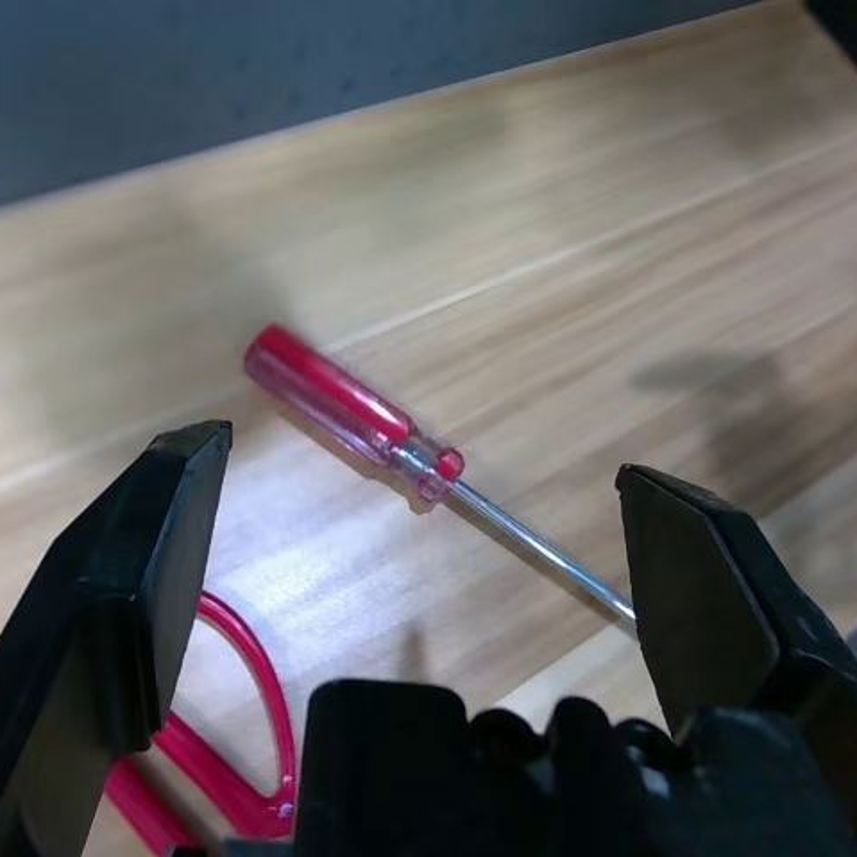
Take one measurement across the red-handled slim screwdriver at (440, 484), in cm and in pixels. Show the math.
Actual size ≈ 1.9 cm
Edge pixels: (429, 501), (461, 456)
Size in the image = √((461 − 429)² + (501 − 456)²) = 55 px
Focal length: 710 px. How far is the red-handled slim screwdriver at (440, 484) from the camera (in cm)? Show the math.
Depth = focal length × actual size / size in the image = 710 × 1.9 / 55 = 24.5 cm
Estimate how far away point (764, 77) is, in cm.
36.6
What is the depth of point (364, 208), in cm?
29.4
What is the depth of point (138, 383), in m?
0.251
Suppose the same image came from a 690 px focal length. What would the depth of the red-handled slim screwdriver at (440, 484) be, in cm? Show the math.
Depth = focal length × actual size / size in the image = 690 × 1.9 / 55 = 23.8 cm
